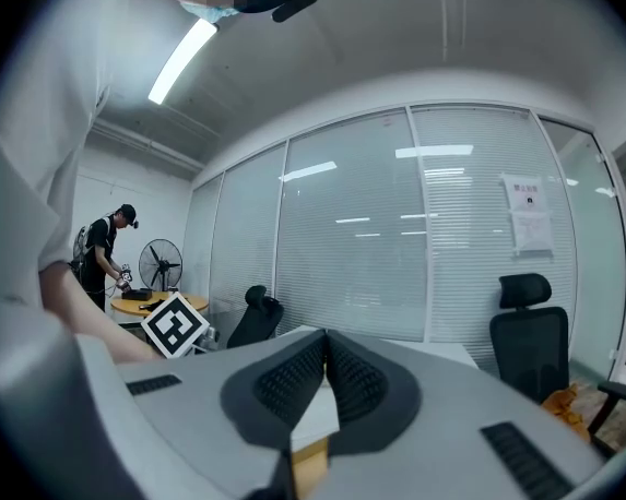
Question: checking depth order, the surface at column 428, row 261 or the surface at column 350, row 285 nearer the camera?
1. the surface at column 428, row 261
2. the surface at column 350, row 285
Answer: 1. the surface at column 428, row 261

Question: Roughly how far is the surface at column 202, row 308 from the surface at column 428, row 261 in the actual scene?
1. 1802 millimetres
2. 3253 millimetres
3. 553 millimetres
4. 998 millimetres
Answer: 1. 1802 millimetres

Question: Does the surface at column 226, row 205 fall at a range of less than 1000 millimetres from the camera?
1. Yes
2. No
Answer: 2. No

